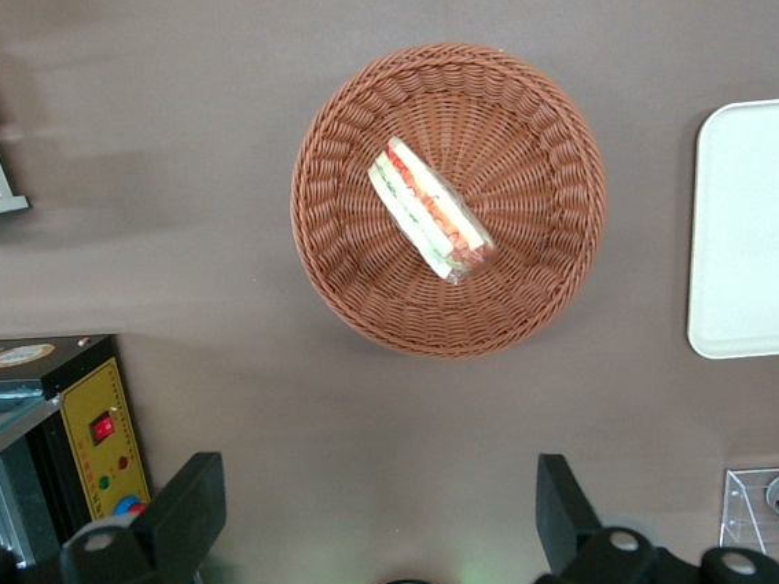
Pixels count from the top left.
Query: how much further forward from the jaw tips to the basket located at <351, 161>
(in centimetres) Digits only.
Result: 39.1
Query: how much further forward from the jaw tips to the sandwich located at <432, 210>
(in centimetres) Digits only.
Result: 30.5
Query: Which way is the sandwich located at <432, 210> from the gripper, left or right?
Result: right
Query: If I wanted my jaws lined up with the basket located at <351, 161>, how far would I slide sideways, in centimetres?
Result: left: 5.8
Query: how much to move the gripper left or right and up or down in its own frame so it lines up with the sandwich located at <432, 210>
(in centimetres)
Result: right: 2.1, up: 7.1
